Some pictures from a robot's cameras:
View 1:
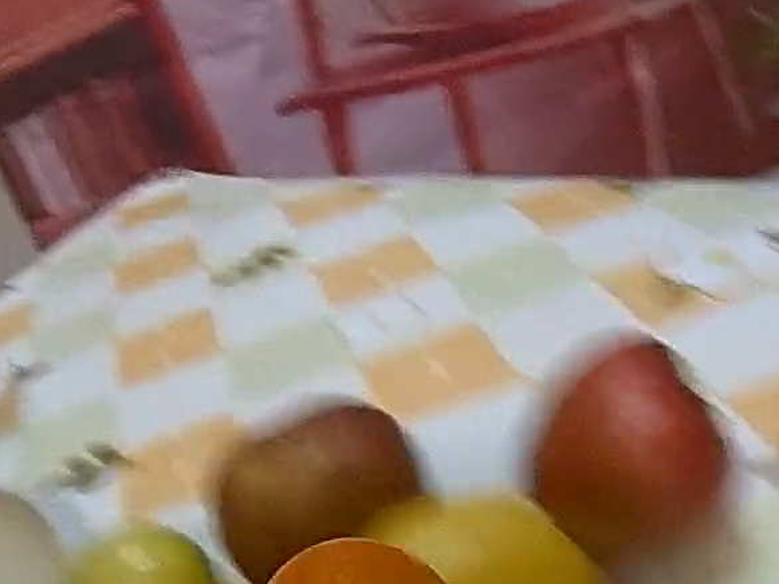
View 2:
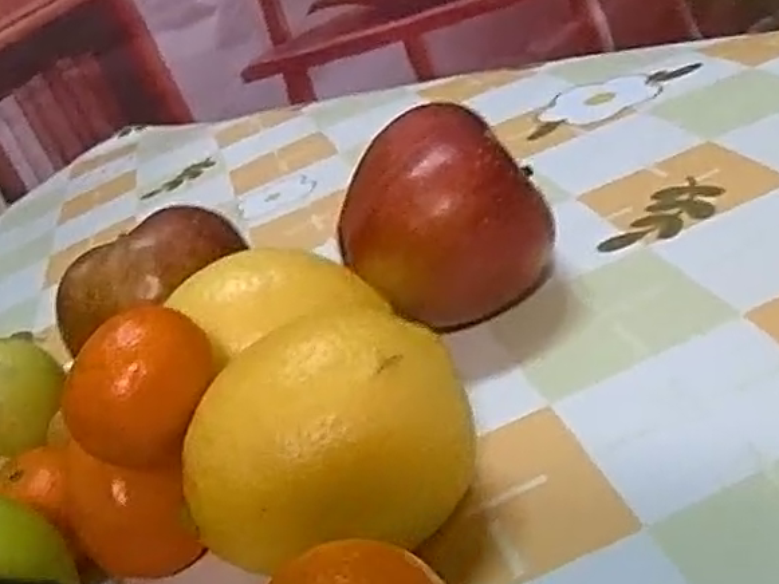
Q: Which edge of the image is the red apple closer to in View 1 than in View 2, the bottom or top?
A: bottom
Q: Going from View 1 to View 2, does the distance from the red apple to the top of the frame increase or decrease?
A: decrease
